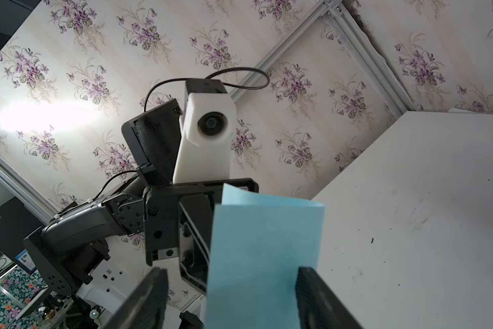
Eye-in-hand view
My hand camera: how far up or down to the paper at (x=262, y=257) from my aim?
0.016 metres up
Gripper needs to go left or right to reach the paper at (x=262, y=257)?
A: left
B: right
B
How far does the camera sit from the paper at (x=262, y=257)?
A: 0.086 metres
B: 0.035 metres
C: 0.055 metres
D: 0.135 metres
A
